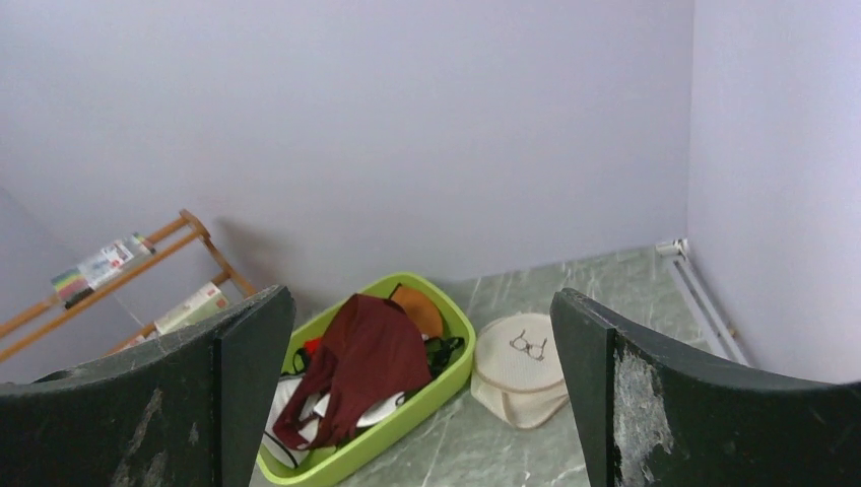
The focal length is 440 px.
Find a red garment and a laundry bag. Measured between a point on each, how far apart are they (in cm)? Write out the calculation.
Red garment: at (369, 364), depth ≈ 66.1 cm
Laundry bag: at (518, 379), depth ≈ 62.7 cm
Offset in the image plane ≈ 21.9 cm
Depth offset = 66.1 − 62.7 = 3.4 cm
Total distance = √(offset in the image plane² + depth offset²) = √(21.9² + 3.4²) = 22.2 cm
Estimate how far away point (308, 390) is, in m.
0.686
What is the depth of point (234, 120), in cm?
70.7
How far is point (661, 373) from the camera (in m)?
0.076
